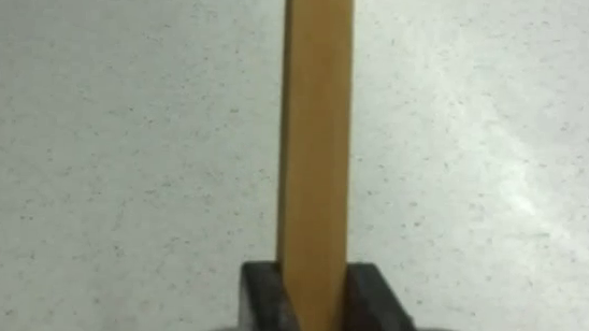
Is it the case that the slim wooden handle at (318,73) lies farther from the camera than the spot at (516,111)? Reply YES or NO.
NO
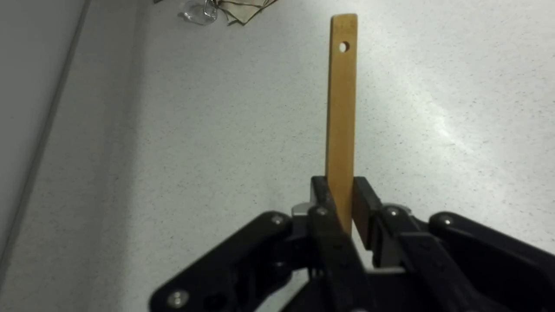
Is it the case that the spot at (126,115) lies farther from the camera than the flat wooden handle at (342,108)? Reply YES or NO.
YES
